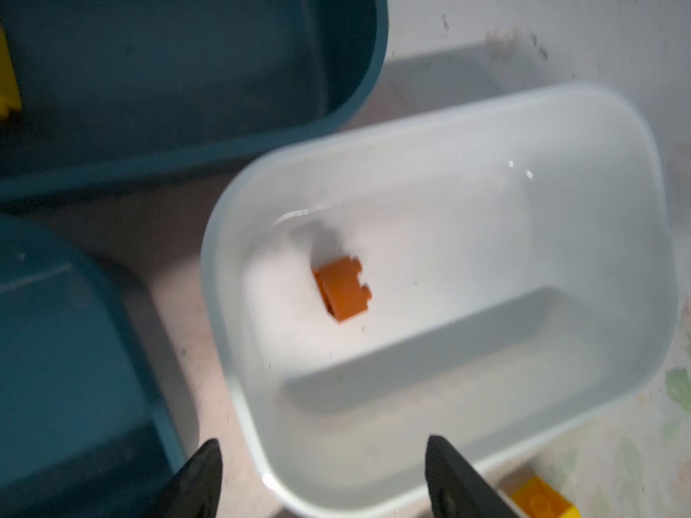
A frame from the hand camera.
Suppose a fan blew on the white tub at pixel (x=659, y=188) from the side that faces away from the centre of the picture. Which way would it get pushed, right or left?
left

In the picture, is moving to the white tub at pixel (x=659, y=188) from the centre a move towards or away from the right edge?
towards

